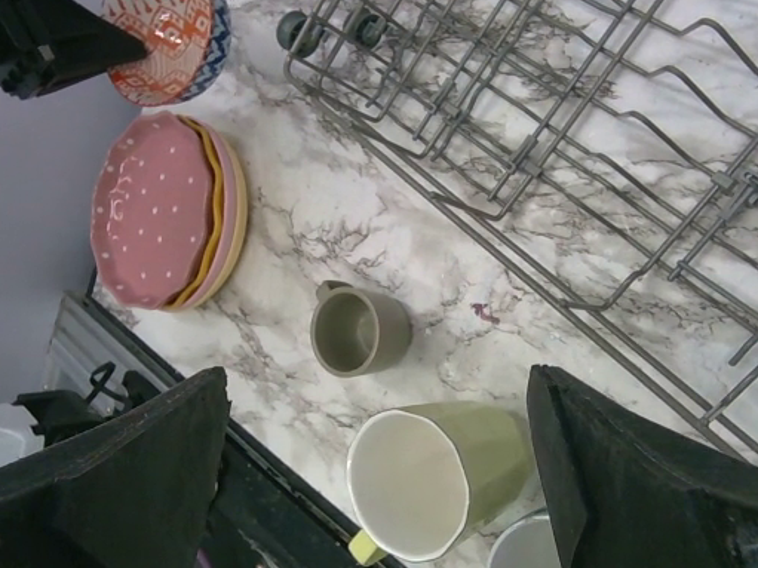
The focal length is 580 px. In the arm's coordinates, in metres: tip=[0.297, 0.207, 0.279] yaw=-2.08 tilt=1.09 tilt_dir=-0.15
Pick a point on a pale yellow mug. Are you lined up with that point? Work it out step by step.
Pale yellow mug: pixel (433, 469)
Spot straight below the gripper: (633, 369)
Error right in the image ~ -0.101 m
Error up in the image ~ -0.057 m
Image right, in the arm's axes = (cos(yaw), sin(yaw)) = (cos(-2.08), sin(-2.08)) = (-0.487, -0.873)
Image up, in the arm's axes = (-sin(yaw), cos(yaw)) = (0.873, -0.487)
Move = error right * image right + error up * image up = -0.101 * (-0.487, -0.873) + (-0.057) * (0.873, -0.487) = (-0.001, 0.116) m
Goal = tip + move = (0.297, 0.207) + (-0.001, 0.116) = (0.296, 0.323) m
Distance to move = sqrt((-0.001)**2 + 0.116**2) = 0.116 m
Lined up (within 0.02 m)? 0.116 >= 0.02, so no
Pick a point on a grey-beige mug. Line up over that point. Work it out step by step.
Grey-beige mug: pixel (361, 328)
Spot straight below the gripper: (633, 369)
Error right in the image ~ -0.209 m
Error up in the image ~ 0.037 m
Image right, in the arm's axes = (cos(yaw), sin(yaw)) = (cos(-2.08), sin(-2.08)) = (-0.487, -0.873)
Image up, in the arm's axes = (-sin(yaw), cos(yaw)) = (0.873, -0.487)
Move = error right * image right + error up * image up = -0.209 * (-0.487, -0.873) + 0.037 * (0.873, -0.487) = (0.134, 0.164) m
Goal = tip + move = (0.297, 0.207) + (0.134, 0.164) = (0.431, 0.371) m
Distance to move = sqrt(0.134**2 + 0.164**2) = 0.212 m
Lined up before moving (within 0.02 m)? 0.212 >= 0.02, so no
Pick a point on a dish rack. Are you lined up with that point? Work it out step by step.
Dish rack: pixel (588, 86)
Spot straight below the gripper: (633, 369)
Error right in the image ~ -0.016 m
Error up in the image ~ 0.190 m
Image right, in the arm's axes = (cos(yaw), sin(yaw)) = (cos(-2.08), sin(-2.08)) = (-0.487, -0.873)
Image up, in the arm's axes = (-sin(yaw), cos(yaw)) = (0.873, -0.487)
Move = error right * image right + error up * image up = -0.016 * (-0.487, -0.873) + 0.190 * (0.873, -0.487) = (0.174, -0.079) m
Goal = tip + move = (0.297, 0.207) + (0.174, -0.079) = (0.471, 0.128) m
Distance to move = sqrt(0.174**2 + (-0.079)**2) = 0.191 m
Lined up (within 0.02 m)? 0.191 >= 0.02, so no
